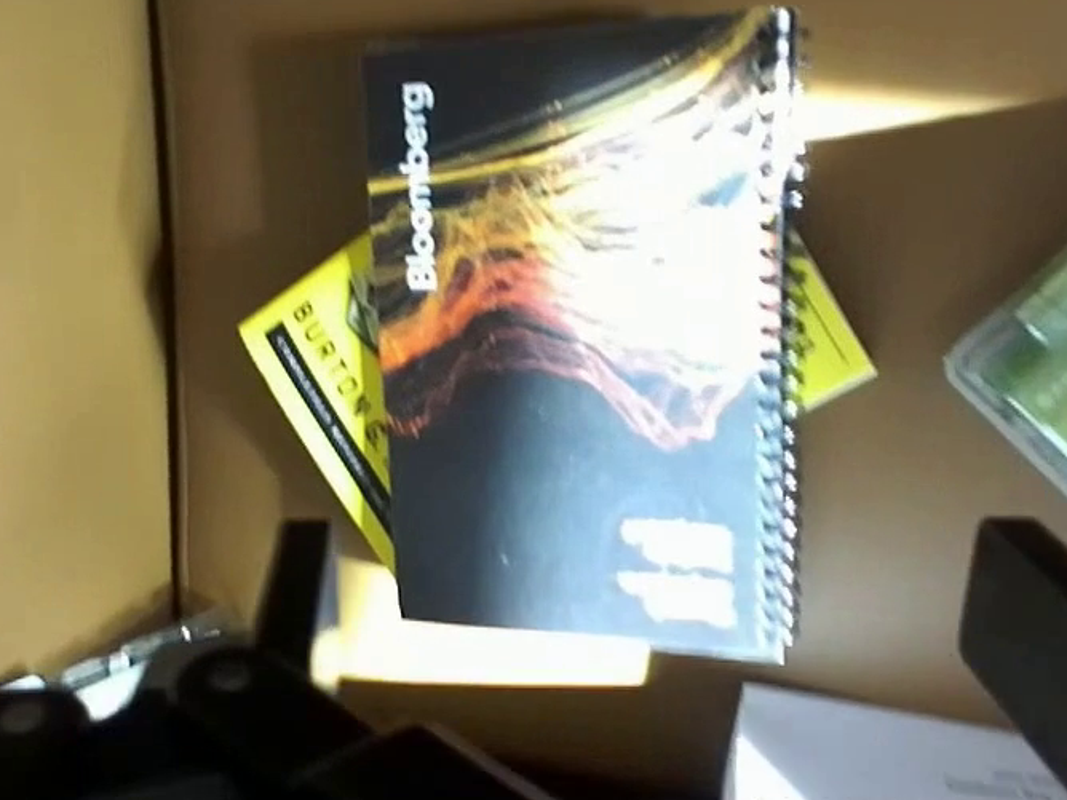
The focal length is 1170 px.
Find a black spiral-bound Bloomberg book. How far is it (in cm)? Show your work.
Position in the image: (587, 150)
Endpoints: (580, 28), (598, 633)
Size in the image = √((598 − 580)² + (633 − 28)²) = 605 px
Physical size ≈ 22.1 cm
Distance from the camera = focal length × physical size / size in the image = 1170 × 22.1 / 605 = 42.7 cm
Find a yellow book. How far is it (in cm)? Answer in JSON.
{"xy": [310, 337], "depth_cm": 47.2}
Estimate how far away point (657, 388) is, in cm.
42.1
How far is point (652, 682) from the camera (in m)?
0.504
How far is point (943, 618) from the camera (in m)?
0.456
